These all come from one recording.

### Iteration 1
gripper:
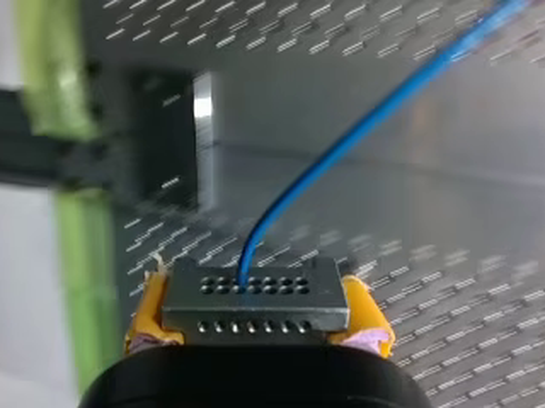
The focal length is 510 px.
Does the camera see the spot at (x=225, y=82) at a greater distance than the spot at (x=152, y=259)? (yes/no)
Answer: no
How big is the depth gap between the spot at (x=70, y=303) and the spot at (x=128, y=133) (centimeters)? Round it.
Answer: 7
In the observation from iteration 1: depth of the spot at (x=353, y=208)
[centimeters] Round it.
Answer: 34

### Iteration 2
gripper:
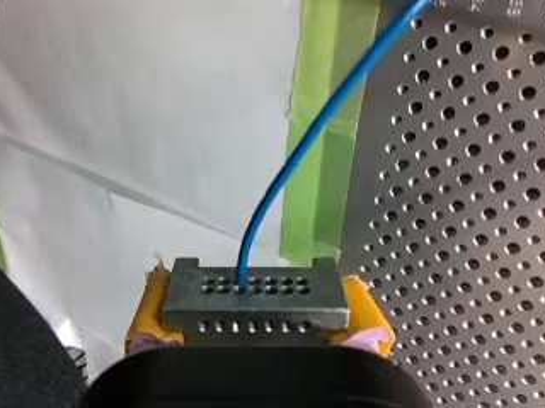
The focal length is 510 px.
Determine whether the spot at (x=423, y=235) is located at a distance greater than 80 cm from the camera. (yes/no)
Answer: no

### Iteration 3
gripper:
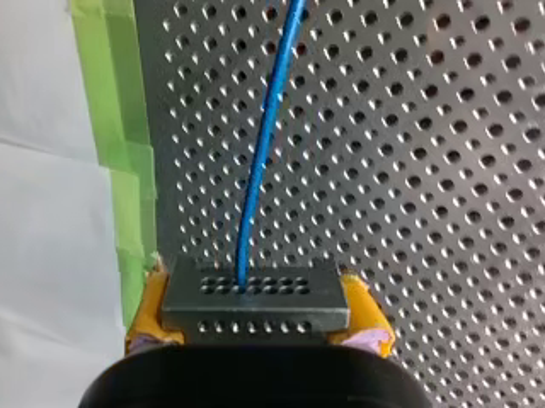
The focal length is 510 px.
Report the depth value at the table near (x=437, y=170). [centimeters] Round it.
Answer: 34
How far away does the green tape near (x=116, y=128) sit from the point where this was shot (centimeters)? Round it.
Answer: 39
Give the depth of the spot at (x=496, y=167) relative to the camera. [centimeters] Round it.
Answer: 32
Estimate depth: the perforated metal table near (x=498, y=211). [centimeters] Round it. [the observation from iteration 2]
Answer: 34
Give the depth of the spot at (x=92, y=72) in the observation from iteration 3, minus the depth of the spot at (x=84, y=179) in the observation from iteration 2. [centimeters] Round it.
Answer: -13
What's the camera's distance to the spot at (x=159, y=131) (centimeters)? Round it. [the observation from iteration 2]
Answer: 44
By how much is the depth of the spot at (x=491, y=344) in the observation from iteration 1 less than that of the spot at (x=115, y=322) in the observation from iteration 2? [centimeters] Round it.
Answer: 26
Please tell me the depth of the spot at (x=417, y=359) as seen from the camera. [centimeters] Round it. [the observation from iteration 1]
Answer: 36
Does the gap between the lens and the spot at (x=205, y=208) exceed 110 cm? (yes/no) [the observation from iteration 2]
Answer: no
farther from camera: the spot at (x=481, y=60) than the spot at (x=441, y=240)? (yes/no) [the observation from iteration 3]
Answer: no
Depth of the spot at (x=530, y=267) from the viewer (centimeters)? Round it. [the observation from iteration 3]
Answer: 35
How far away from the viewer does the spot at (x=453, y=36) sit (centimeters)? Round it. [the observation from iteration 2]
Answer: 31
